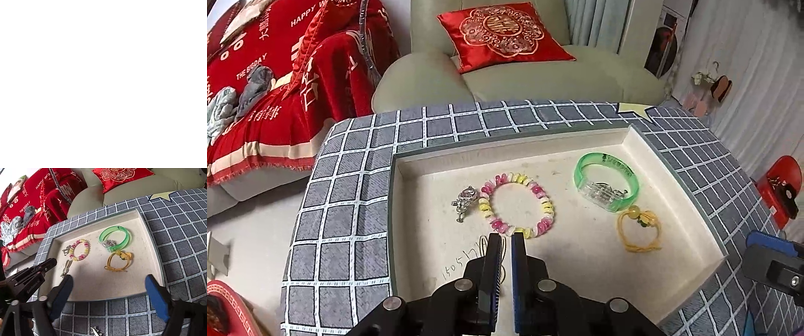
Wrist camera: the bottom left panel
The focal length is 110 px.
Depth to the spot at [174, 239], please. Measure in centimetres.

Estimated at 20.2 cm.

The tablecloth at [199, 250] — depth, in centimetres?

16.1 cm or so.

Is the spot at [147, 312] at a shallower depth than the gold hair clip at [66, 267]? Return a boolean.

true

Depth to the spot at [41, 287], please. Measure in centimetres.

Somewhere near 25.2 cm.

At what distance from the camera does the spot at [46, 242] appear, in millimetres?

Roughly 420 mm from the viewpoint.

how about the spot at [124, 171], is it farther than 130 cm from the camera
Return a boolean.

false

